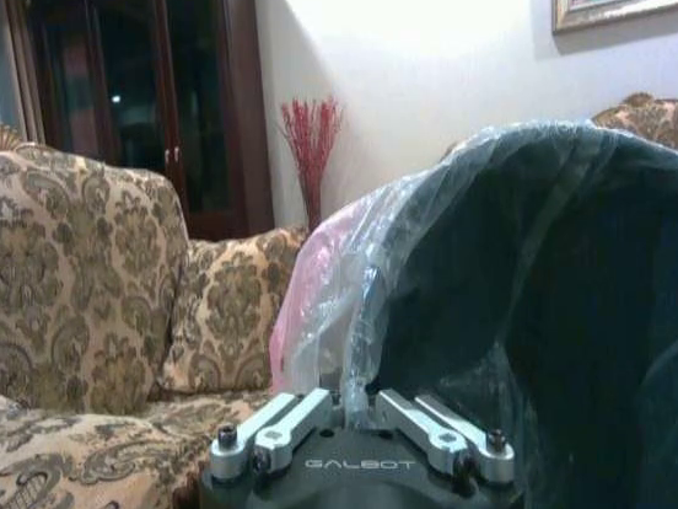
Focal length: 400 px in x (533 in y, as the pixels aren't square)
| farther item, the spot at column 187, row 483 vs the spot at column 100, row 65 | The spot at column 100, row 65. |
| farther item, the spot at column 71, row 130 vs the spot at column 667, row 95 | The spot at column 71, row 130. |
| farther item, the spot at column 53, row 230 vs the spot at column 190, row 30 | The spot at column 190, row 30. |
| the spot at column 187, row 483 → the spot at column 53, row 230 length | 76 cm. |
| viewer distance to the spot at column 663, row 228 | 23 cm. |
